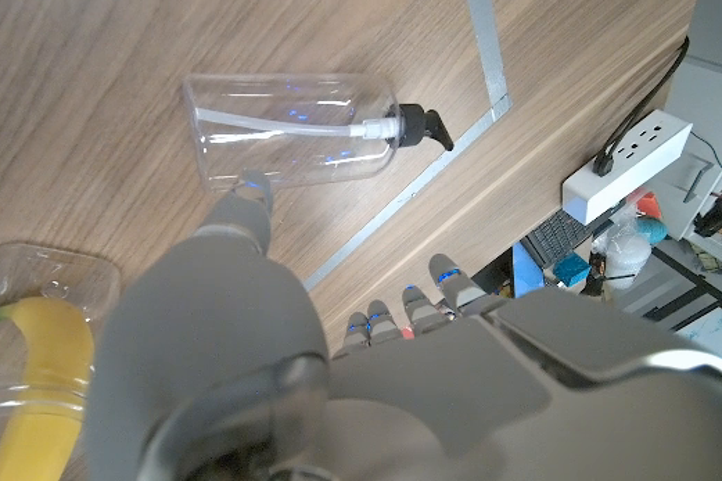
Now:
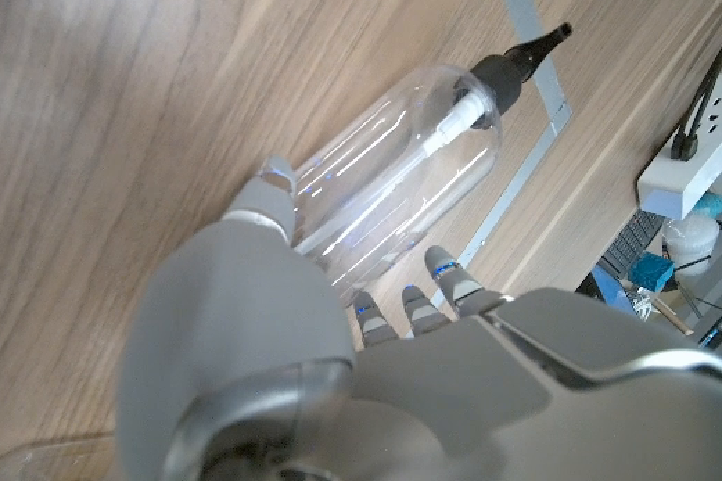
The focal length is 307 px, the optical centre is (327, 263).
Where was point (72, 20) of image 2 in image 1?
out of view
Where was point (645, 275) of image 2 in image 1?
[565, 271]
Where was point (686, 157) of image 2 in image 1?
[601, 173]
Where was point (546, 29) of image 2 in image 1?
[500, 25]
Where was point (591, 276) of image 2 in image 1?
[510, 253]
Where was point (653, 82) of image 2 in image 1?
[593, 99]
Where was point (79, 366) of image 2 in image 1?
[71, 192]
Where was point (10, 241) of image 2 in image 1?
[29, 76]
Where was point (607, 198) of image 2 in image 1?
[534, 190]
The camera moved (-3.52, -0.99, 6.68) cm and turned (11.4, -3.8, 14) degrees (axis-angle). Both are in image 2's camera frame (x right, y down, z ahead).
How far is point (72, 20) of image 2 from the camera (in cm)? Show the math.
Same point in image 1: out of view, so can't triangulate
Estimated depth ≈ 11.6 cm
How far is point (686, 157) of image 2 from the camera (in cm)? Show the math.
Same point in image 1: (601, 173)
Lens distortion: small, but non-square pixels can throw off triangulation
Estimated depth ≈ 34.6 cm
